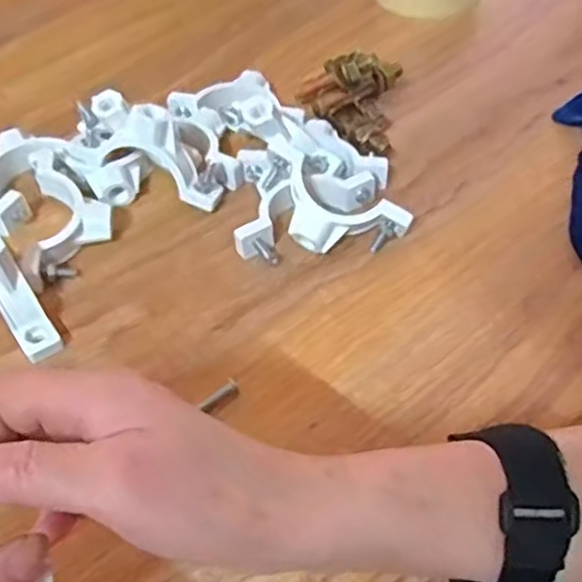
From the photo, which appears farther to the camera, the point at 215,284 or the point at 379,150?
the point at 379,150

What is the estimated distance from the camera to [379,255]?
0.399 m

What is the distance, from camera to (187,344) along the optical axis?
1.199 feet

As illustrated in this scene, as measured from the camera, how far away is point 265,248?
1.306ft

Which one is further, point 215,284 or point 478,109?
point 478,109

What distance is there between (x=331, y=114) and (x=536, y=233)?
149 mm

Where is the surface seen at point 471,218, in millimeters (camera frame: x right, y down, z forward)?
(106, -41, 418)

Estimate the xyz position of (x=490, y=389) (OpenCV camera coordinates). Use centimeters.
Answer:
(9.8, 4.9, 34.1)

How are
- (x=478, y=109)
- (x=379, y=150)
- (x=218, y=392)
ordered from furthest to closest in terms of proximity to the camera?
(x=478, y=109) → (x=379, y=150) → (x=218, y=392)

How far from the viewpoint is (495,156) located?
1.490 ft

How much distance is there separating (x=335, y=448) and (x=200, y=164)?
0.652 feet

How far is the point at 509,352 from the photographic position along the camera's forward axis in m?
0.354

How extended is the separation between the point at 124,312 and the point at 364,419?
0.463ft

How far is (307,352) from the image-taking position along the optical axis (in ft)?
1.179

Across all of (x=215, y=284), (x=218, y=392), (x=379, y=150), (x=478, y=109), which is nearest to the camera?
(x=218, y=392)

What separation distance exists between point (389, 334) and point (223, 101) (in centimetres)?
20.5

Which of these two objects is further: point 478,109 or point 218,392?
point 478,109

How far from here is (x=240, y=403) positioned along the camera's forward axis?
340 mm

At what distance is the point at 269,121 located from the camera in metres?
0.424

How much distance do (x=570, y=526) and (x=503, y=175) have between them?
0.862 ft

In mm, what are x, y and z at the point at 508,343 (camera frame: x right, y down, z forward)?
(112, 28, 358)

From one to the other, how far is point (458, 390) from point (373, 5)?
35.5 cm

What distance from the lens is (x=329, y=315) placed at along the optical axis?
1.232 ft
